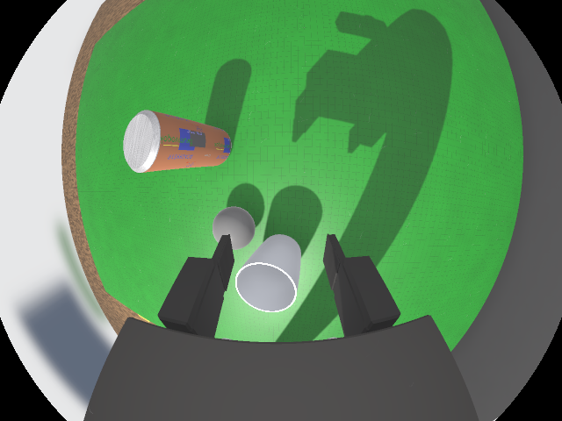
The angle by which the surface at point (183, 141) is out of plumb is 0 degrees.
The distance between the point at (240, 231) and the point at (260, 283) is 0.073 metres.
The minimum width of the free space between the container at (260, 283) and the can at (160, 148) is 0.116 metres.
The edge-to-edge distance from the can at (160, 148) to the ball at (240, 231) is 0.058 metres.
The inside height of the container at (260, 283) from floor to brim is 0.082 metres.
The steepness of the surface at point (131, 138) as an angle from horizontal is 0 degrees.
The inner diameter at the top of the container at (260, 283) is 0.062 metres.
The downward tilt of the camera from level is 72 degrees.
